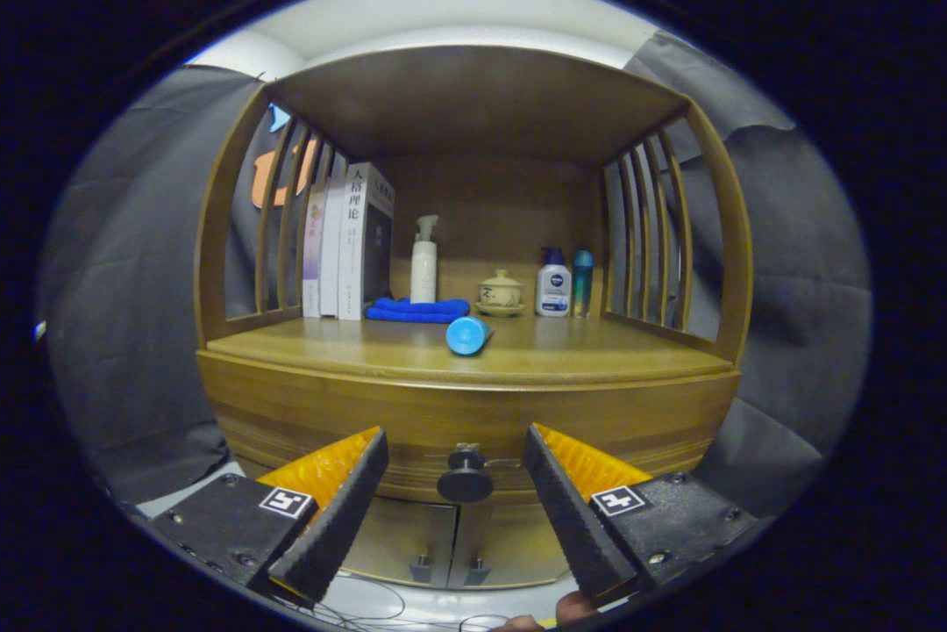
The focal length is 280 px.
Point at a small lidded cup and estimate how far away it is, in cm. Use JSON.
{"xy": [501, 291], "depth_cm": 44.3}
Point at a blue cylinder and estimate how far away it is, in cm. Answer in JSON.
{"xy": [467, 336], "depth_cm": 22.3}
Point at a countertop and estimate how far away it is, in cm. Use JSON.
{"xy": [590, 356], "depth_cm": 22.7}
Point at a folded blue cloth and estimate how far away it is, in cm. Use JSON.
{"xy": [417, 309], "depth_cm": 38.7}
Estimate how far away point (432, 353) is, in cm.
23.4
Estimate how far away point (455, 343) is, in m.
0.22
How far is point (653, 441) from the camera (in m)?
0.18
